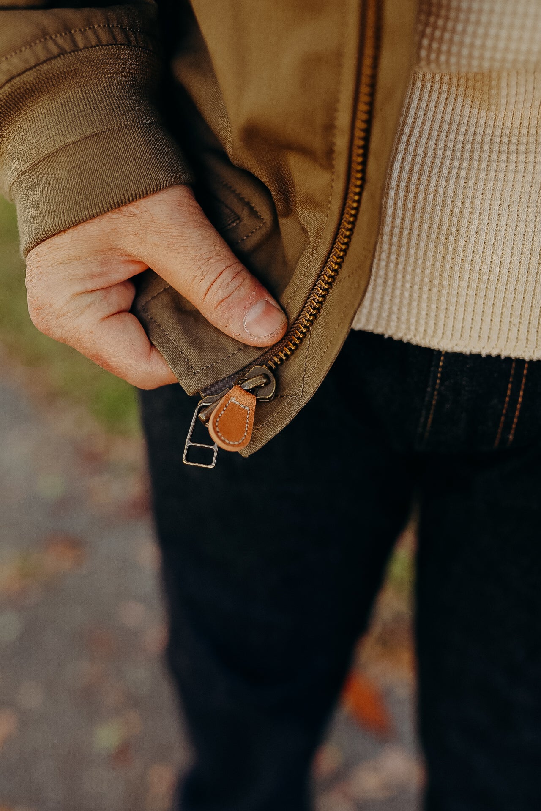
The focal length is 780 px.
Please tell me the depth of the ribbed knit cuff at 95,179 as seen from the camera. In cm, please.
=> 37.1 cm
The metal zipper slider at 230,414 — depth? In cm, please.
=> 38.4 cm
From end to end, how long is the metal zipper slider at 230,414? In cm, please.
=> 6.2 cm
